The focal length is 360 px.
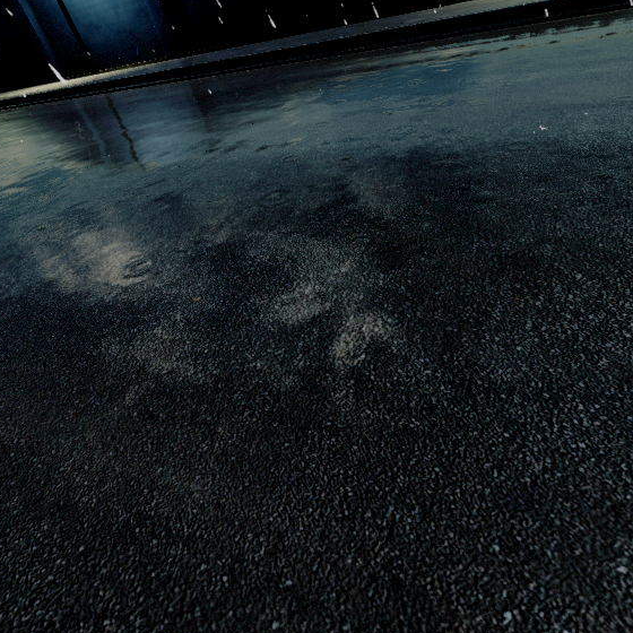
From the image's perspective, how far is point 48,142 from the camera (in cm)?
592

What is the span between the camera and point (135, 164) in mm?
3790

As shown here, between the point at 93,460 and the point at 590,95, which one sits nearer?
the point at 93,460

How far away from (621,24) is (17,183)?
813 centimetres

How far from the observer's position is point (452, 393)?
3.44ft

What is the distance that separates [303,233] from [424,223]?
64 cm

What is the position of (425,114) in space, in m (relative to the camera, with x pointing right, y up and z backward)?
(1.00, 1.86, -3.23)

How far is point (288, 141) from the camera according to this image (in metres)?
3.38

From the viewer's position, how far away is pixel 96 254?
2.25 metres

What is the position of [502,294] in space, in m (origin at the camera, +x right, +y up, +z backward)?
(0.68, 0.08, -1.31)

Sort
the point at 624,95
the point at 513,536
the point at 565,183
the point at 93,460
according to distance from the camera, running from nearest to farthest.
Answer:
the point at 513,536 → the point at 93,460 → the point at 565,183 → the point at 624,95

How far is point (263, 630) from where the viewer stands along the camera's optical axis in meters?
0.74

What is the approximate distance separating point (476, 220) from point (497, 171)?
24.1 inches

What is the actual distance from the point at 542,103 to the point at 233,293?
9.96 ft

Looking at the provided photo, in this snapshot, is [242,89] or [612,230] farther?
[242,89]

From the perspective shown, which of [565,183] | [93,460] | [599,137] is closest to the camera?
[93,460]

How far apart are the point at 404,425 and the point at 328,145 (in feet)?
8.96

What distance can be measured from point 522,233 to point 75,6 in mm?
29053

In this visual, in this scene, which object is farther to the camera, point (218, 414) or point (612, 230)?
point (612, 230)

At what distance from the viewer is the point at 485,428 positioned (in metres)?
0.95

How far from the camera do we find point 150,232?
2355 mm

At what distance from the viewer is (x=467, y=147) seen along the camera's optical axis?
2448 millimetres

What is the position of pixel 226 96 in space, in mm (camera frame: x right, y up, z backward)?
(-1587, 3896, -6306)
